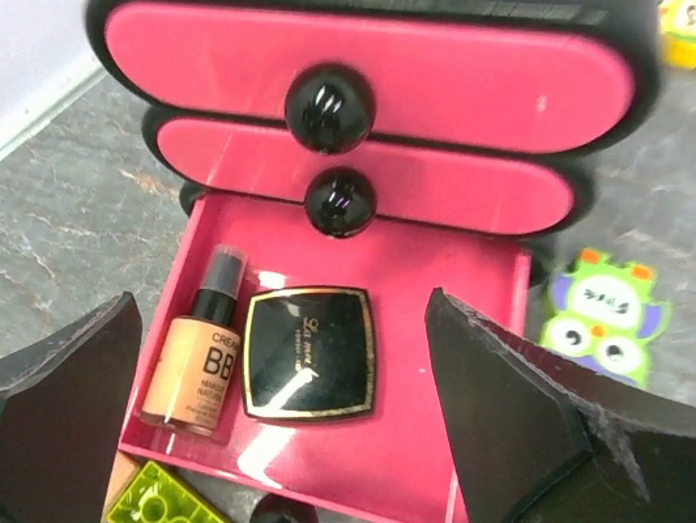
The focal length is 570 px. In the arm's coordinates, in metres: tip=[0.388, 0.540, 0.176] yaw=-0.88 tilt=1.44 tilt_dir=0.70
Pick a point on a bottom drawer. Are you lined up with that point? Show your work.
Bottom drawer: at (366, 466)
Where the gripper would land if lowered straight down: (320, 434)
Error right in the image ≈ 0.021 m
Error up in the image ≈ -0.015 m
Image right, in the arm's axes = (cos(yaw), sin(yaw)) = (cos(-0.88), sin(-0.88)) = (0.637, -0.771)
Image up, in the arm's axes = (-sin(yaw), cos(yaw)) = (0.771, 0.637)
Move = error right × image right + error up × image up = 0.021 × (0.637, -0.771) + (-0.015) × (0.771, 0.637) = (0.002, -0.026) m
New position = tip + move = (0.388, 0.540) + (0.002, -0.026) = (0.390, 0.514) m
Length of the move = √(0.002² + (-0.026)²) = 0.026 m
Lined up (within 0.02 m)? 0.026 ≥ 0.02, so no
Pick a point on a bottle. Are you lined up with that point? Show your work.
Bottle: at (200, 348)
Where the gripper would land if lowered straight down: (320, 434)
Error right in the image ≈ -0.054 m
Error up in the image ≈ 0.034 m
Image right, in the arm's axes = (cos(yaw), sin(yaw)) = (cos(-0.88), sin(-0.88)) = (0.637, -0.771)
Image up, in the arm's axes = (-sin(yaw), cos(yaw)) = (0.771, 0.637)
Move = error right × image right + error up × image up = -0.054 × (0.637, -0.771) + 0.034 × (0.771, 0.637) = (-0.008, 0.063) m
New position = tip + move = (0.388, 0.540) + (-0.008, 0.063) = (0.380, 0.603) m
Length of the move = √((-0.008)² + 0.063²) = 0.064 m
Lined up (within 0.02 m)? 0.064 ≥ 0.02, so no
